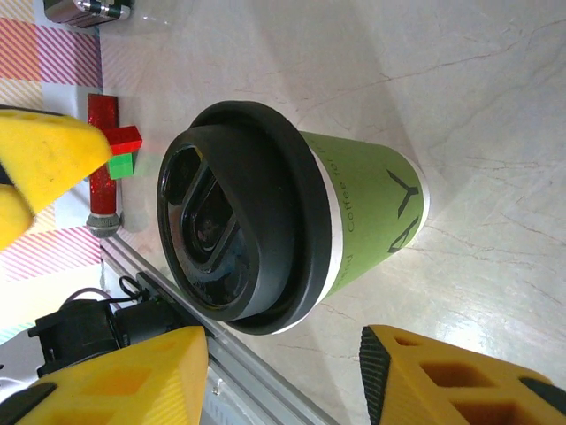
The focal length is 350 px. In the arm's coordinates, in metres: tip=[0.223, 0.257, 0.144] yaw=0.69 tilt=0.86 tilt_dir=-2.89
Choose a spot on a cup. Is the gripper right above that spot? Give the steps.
Cup: pixel (362, 220)
Spot straight below the gripper: (467, 255)
Gap right in the image: about -0.005 m
Gap up in the image: about 0.029 m
Image right, in the arm's axes = (cos(yaw), sin(yaw)) = (cos(0.69), sin(0.69)) = (0.771, 0.637)
Image up, in the arm's axes = (-sin(yaw), cos(yaw)) = (-0.637, 0.771)
Move = gap right * image right + gap up * image up = -0.005 * (0.771, 0.637) + 0.029 * (-0.637, 0.771) = (-0.022, 0.019) m
Goal = tip + move = (0.223, 0.257) + (-0.022, 0.019) = (0.201, 0.276) m
Length of the move = sqrt((-0.022)^2 + 0.019^2) = 0.029 m
Lined up (within 0.02 m)? 0.029 >= 0.02, so no
